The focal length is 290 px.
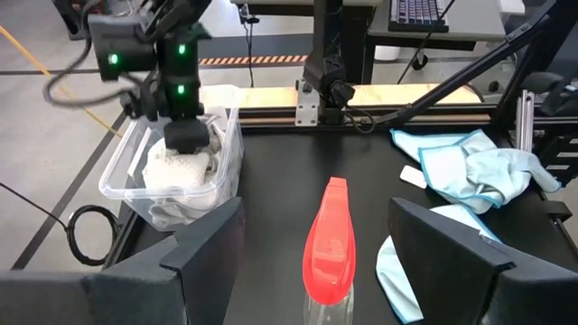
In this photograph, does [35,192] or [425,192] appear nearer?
[425,192]

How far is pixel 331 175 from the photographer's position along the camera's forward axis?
59.0 centimetres

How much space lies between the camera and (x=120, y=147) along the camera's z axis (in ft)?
1.544

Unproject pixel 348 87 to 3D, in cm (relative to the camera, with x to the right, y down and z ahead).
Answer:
(11.5, -16.1, 59.4)

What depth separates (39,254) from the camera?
157.4cm

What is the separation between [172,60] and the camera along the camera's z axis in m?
0.398

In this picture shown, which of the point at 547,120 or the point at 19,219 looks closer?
the point at 547,120

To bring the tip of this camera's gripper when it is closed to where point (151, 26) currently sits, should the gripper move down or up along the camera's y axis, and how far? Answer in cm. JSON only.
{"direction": "up", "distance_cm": 19.5}

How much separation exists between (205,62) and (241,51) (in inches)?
14.13

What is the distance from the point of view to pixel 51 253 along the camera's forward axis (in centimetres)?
157.2

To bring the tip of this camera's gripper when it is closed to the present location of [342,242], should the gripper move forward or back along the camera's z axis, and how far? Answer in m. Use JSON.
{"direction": "forward", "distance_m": 0.095}

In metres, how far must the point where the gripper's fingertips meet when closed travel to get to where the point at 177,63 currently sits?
0.373

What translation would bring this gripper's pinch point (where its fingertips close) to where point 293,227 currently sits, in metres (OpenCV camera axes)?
(-0.007, 0.089, 0.415)

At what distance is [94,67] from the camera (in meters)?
2.954

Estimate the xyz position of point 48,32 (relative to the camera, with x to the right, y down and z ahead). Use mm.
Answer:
(-3023, -1672, 3607)

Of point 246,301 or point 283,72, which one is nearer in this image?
point 246,301

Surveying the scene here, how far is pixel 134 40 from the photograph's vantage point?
1.208ft

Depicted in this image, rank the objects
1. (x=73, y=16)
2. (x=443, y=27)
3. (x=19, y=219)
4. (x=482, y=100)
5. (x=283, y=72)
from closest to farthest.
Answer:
(x=482, y=100)
(x=443, y=27)
(x=19, y=219)
(x=283, y=72)
(x=73, y=16)

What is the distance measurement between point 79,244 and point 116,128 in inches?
41.35

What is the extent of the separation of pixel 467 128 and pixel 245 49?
2.528 metres

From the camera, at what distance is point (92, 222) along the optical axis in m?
1.640

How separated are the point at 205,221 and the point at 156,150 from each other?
0.447 m

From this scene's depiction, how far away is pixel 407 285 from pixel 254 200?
301mm

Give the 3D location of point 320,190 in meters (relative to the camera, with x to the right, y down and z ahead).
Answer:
(0.056, 0.046, 0.570)

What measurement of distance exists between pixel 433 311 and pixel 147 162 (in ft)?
1.719

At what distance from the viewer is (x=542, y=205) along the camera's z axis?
49.6 cm

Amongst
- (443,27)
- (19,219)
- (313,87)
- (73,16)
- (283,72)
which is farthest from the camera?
(73,16)
